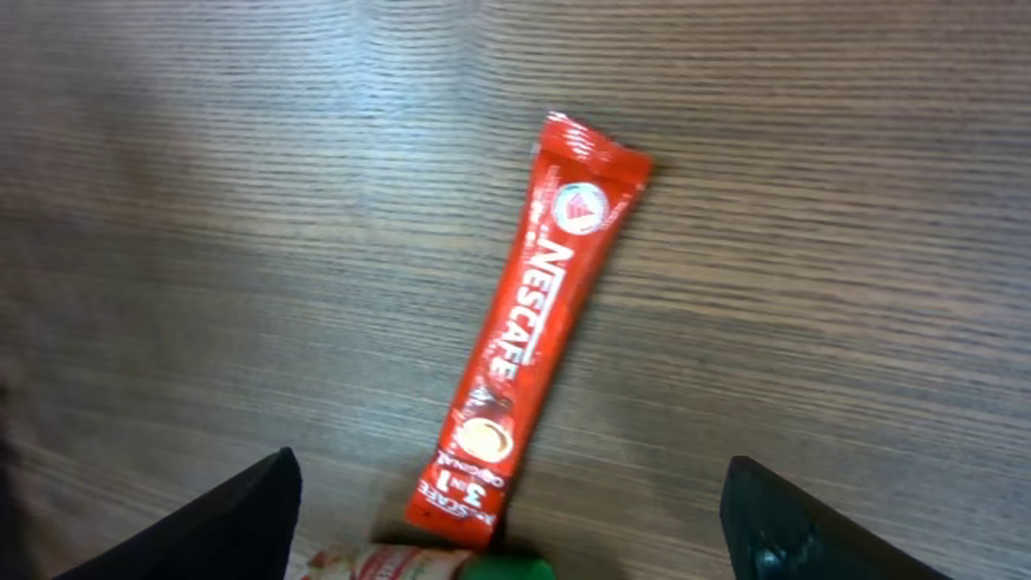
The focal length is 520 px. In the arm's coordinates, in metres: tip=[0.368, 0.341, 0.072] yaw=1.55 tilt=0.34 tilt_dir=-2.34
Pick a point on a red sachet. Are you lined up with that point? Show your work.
Red sachet: pixel (588, 178)
Where the gripper would land: (574, 345)
Gap right in the picture: about 0.005 m
Gap up in the picture: about 0.054 m
Picture right, in the arm's axes = (cos(yaw), sin(yaw)) = (cos(1.55), sin(1.55)) = (0.021, 1.000)
Picture up, in the arm's axes = (-sin(yaw), cos(yaw)) = (-1.000, 0.021)
Move = gap right * picture right + gap up * picture up = 0.005 * (0.021, 1.000) + 0.054 * (-1.000, 0.021) = (-0.054, 0.006) m
Goal = tip + move = (0.368, 0.341) + (-0.054, 0.006) = (0.314, 0.347) m
Distance to move = sqrt((-0.054)^2 + 0.006^2) = 0.054 m
Lined up (within 0.02 m)? 0.054 >= 0.02, so no
